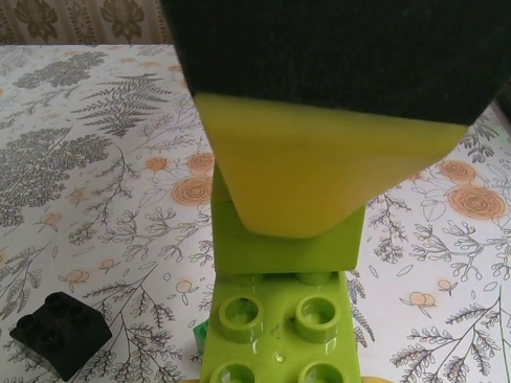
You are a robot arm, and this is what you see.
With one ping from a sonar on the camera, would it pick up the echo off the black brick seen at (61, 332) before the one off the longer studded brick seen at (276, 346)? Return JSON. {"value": "no"}
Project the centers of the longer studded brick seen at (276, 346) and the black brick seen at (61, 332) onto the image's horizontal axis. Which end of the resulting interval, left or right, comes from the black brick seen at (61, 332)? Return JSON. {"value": "left"}
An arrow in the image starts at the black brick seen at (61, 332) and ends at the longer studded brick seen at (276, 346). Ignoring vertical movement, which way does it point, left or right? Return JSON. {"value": "right"}
